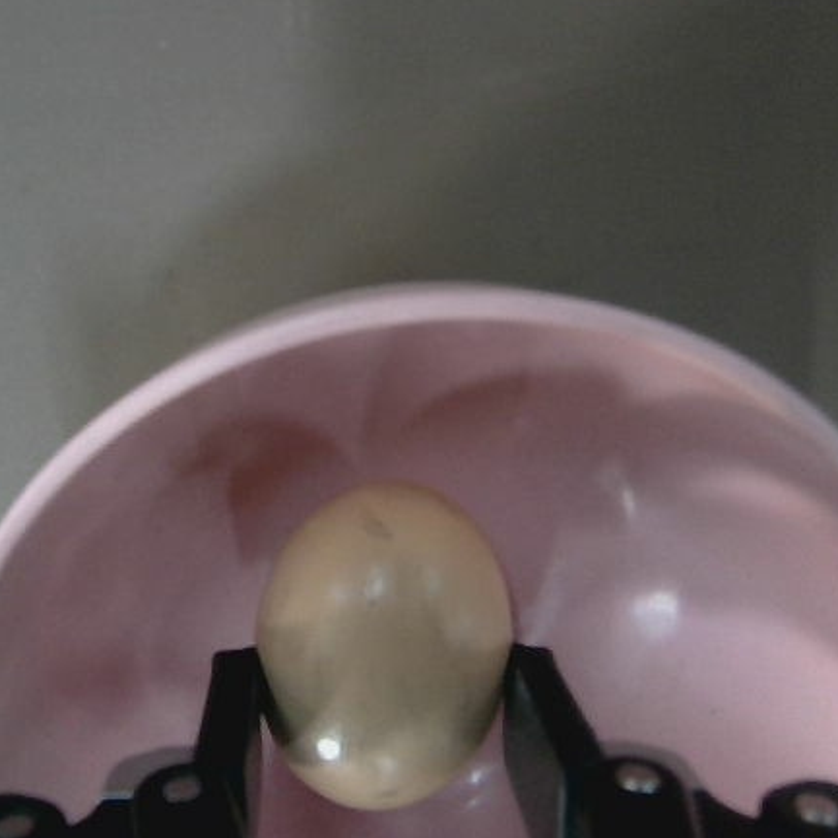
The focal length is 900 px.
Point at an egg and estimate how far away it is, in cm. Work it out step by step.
Position in the image: (385, 615)
Opposite edges: (258, 645), (509, 645)
Apparent span = 509 − 258 = 251 px
True span ≈ 4.1 cm
Distance from the camera = focal length × true span / apparent span = 900 × 4.1 / 251 = 14.7 cm
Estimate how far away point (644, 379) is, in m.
0.123
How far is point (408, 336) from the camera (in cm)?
14.0
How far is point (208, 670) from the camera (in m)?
0.167
